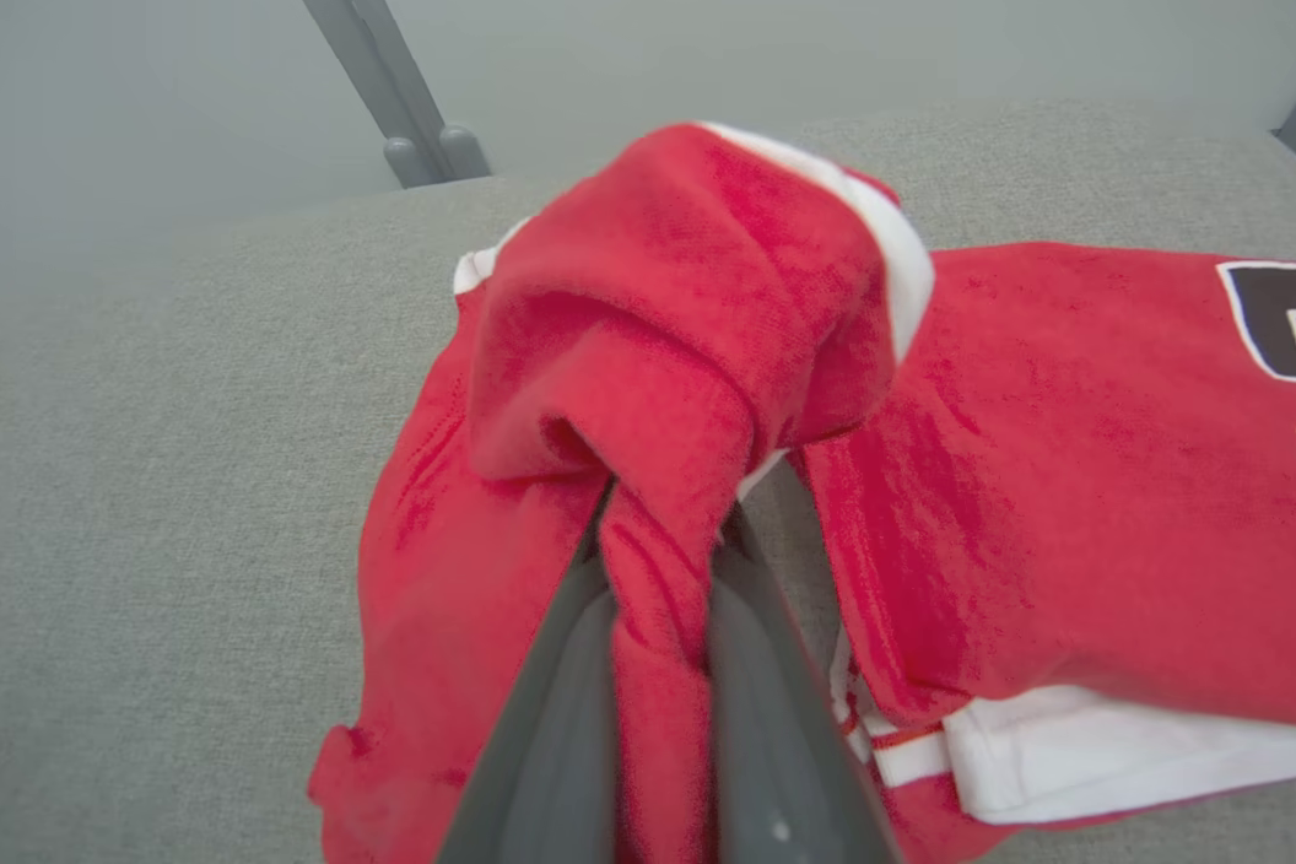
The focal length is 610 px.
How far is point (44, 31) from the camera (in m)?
0.563
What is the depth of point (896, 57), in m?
0.589
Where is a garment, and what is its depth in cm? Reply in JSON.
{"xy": [1119, 497], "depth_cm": 15.3}
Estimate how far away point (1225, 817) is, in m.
0.143
